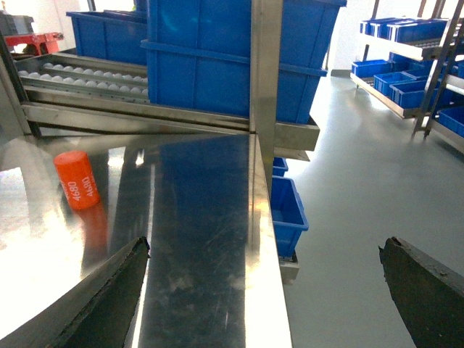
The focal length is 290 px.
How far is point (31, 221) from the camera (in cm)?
43.3
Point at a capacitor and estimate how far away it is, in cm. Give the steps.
Pixel: (77, 180)
Opposite edges: (68, 151), (87, 208)
Span in pixels = √((87 − 68)² + (208 − 151)²) = 60 px
Actual span ≈ 9.3 cm
Depth = focal length × actual span / span in pixels = 290 × 9.3 / 60 = 45.0 cm
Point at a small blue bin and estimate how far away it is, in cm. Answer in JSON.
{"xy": [286, 206], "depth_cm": 133.5}
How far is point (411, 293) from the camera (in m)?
0.085
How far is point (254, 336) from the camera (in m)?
0.282
